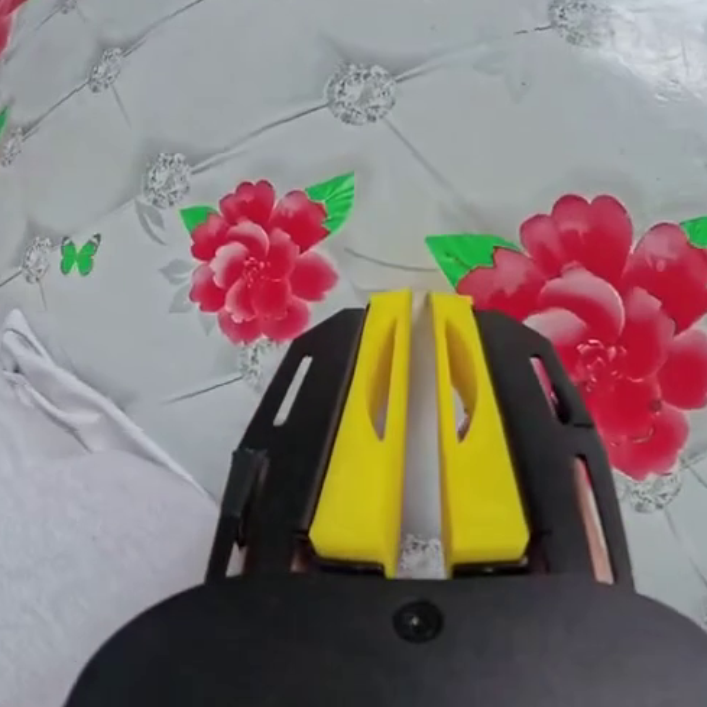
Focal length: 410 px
Question: distance from camera to pixel (579, 120)? Roughly is fine.
Answer: 6 inches.

Question: How far apart are pixel (548, 31) and pixel (343, 109) in real space, point to point? Roughly is fine.
Answer: 4 inches.

Question: What distance is pixel (318, 164) from the camera at? Roughly is fine.
Answer: 7 inches.

